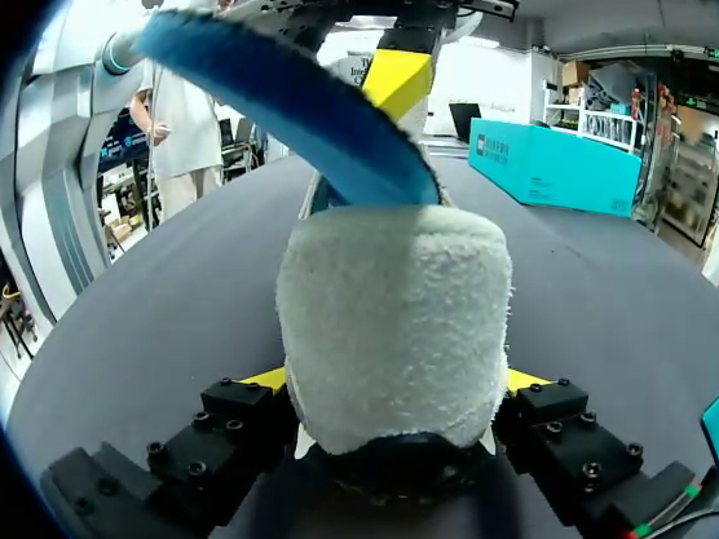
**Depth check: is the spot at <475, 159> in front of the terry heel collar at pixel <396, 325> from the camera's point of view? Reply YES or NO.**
NO

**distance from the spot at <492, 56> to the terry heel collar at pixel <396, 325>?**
approximately 5.092 meters

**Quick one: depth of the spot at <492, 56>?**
approximately 3.057 meters

